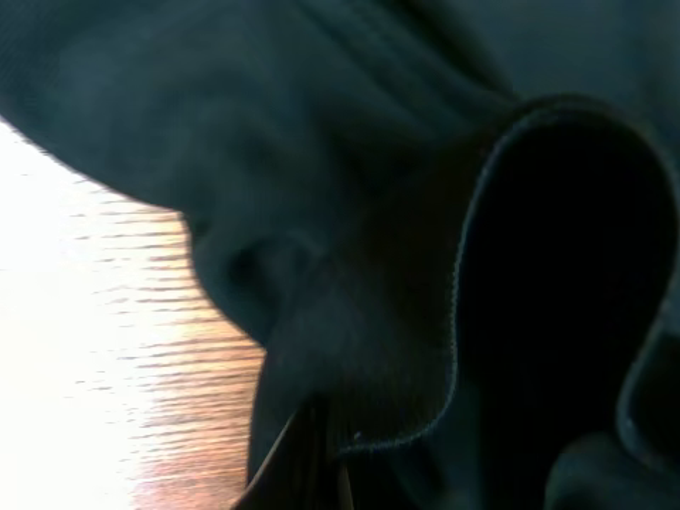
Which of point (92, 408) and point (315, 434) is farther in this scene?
point (92, 408)

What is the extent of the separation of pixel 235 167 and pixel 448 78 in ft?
0.19

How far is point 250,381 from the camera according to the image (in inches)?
4.90

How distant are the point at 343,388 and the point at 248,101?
6.8cm

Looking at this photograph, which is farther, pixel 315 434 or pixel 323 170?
pixel 323 170

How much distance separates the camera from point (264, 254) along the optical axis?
4.53 inches

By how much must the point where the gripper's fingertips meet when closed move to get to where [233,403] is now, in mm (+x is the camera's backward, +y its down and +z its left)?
(-30, 7, 27)

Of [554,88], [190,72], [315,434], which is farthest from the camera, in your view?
[554,88]

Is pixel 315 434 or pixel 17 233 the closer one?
pixel 315 434

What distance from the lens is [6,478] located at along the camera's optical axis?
0.386ft

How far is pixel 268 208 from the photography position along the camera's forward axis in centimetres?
11.2

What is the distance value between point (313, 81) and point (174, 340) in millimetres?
74

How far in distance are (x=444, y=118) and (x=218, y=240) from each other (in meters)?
0.06

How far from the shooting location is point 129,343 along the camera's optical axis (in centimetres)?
11.6

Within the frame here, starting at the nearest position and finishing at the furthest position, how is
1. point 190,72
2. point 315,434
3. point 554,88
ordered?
1. point 315,434
2. point 190,72
3. point 554,88

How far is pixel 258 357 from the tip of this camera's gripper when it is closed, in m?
0.04

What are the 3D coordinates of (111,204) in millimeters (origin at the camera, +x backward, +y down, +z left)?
(-107, -12, 54)

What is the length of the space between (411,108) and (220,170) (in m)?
0.05

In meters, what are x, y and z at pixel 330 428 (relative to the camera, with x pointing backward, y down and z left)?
(-0.076, 0.029, 0.002)

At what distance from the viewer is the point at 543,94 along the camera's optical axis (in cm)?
12.4

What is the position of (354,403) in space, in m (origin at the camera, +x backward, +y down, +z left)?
(-0.087, 0.028, -0.003)

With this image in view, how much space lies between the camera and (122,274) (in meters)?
0.11

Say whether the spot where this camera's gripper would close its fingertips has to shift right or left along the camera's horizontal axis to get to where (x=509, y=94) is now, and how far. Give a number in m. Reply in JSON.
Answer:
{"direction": "right", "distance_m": 0.047}

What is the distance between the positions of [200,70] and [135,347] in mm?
70

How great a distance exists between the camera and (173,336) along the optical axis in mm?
117

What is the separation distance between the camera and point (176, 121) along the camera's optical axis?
0.342 ft

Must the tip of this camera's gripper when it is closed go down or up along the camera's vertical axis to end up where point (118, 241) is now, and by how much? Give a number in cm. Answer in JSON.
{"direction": "up", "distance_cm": 3.7}
